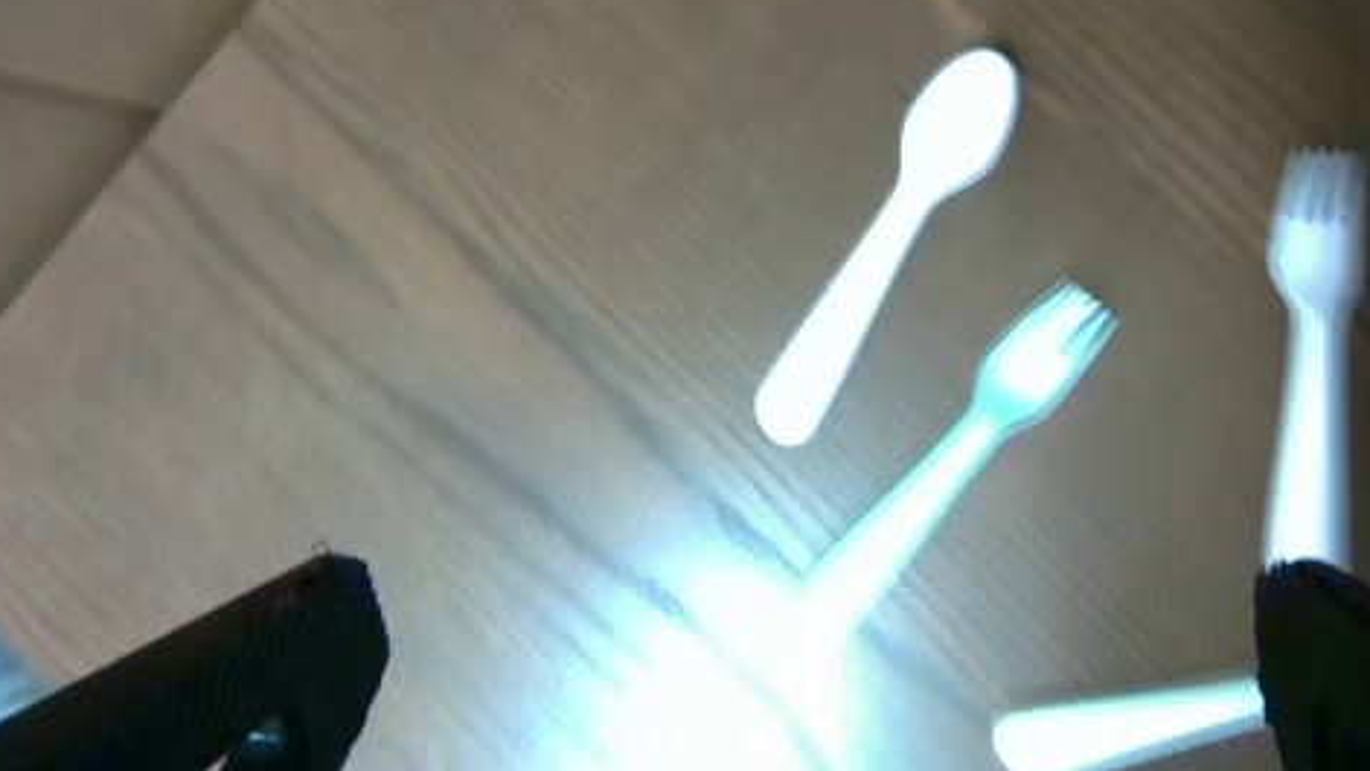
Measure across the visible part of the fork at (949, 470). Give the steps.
True size ≈ 15.9 cm
Opposite edges: (821, 629), (1091, 294)
Apparent size = √((1091 - 821)² + (629 - 294)²) = 430 px
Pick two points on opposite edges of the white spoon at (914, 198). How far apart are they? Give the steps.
True size ≈ 16.5 cm
Opposite edges: (770, 438), (999, 57)
Apparent size = √((999 - 770)² + (438 - 57)²) = 445 px
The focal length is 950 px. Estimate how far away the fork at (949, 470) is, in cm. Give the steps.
Depth = focal length × true size / apparent size = 950 × 15.9 / 430 = 35.1 cm
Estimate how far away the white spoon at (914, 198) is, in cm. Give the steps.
Depth = focal length × true size / apparent size = 950 × 16.5 / 445 = 35.2 cm
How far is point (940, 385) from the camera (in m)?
0.350
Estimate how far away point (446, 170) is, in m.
0.380
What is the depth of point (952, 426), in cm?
34.8
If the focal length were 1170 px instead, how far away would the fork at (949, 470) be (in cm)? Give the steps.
Depth = focal length × true size / apparent size = 1170 × 15.9 / 430 = 43.3 cm
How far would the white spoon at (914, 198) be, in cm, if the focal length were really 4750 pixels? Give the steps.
Depth = focal length × true size / apparent size = 4750 × 16.5 / 445 = 176.1 cm
